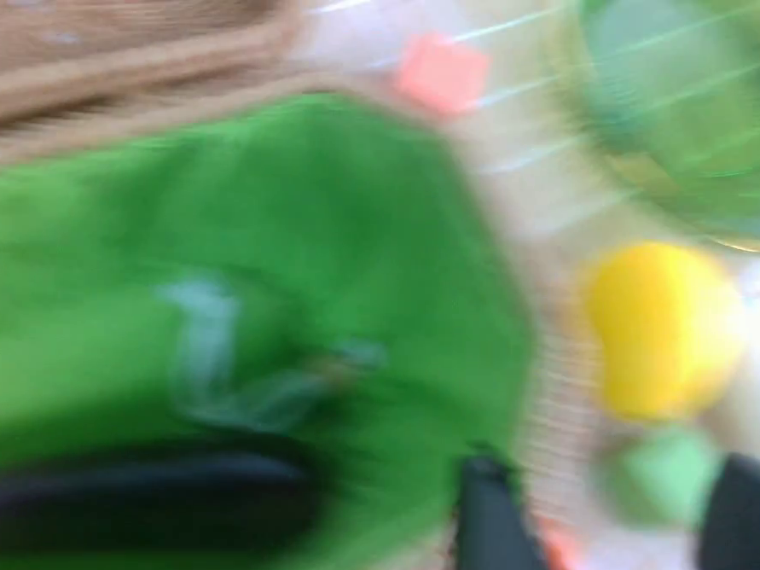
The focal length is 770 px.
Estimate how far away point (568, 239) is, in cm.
41.8
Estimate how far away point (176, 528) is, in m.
0.26
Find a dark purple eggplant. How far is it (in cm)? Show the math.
Location: (201, 493)
Endpoints: (72, 459), (75, 551)
Size in the image = √((75 − 72)² + (551 − 459)²) = 92 px
Actual size ≈ 3.0 cm
Distance from the camera = focal length × actual size ÷ size in the image = 770 × 3.0 ÷ 92 = 25.1 cm
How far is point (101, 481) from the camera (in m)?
0.26
